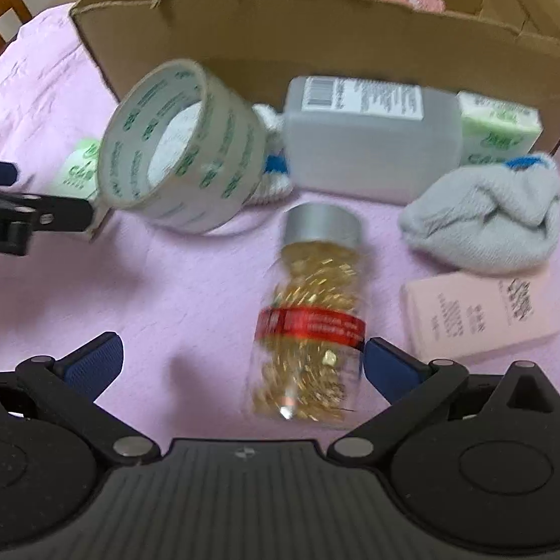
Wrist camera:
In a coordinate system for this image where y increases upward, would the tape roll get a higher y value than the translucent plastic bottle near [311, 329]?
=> Yes
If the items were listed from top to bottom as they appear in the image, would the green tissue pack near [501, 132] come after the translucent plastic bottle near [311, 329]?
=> No
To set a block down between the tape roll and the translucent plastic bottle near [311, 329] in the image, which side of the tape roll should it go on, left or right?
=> Right
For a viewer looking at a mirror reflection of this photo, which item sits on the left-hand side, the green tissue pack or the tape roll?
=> The green tissue pack
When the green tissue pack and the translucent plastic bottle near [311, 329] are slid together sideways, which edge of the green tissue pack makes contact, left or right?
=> Left
